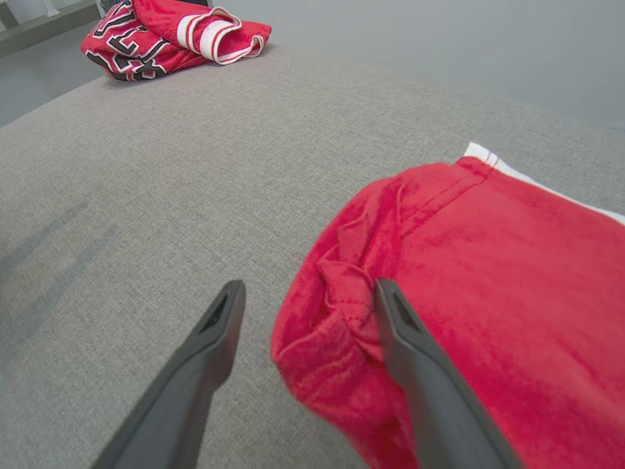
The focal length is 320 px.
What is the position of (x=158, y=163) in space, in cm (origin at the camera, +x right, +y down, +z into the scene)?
(-12.4, -5.8, 25.6)

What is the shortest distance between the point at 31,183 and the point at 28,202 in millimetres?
26

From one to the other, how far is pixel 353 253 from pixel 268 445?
0.09m

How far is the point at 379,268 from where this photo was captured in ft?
0.39

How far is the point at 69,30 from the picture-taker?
1954mm

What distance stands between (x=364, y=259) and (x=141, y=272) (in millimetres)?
142

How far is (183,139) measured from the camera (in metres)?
0.28

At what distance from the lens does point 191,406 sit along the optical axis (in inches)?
2.56

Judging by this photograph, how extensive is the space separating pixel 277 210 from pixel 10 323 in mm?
173

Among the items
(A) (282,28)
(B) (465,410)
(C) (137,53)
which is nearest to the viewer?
(B) (465,410)

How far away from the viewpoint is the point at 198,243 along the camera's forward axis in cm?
19.9

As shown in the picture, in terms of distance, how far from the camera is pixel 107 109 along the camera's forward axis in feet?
1.10

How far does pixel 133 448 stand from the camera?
5.3 centimetres

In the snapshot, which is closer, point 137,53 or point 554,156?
point 554,156

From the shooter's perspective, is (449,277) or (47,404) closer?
(449,277)

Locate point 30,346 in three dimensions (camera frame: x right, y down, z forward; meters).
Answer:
(-0.157, 0.063, 0.171)

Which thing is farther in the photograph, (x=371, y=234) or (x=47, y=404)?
(x=47, y=404)

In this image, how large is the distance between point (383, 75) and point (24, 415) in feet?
1.33

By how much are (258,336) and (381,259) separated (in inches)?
3.04

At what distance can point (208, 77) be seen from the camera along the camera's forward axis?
1.217 feet

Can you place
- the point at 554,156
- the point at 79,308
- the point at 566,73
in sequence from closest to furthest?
the point at 79,308 → the point at 554,156 → the point at 566,73

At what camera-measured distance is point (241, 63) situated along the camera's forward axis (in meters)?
0.40

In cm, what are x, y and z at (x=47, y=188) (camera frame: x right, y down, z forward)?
(-21.6, -3.7, 25.2)
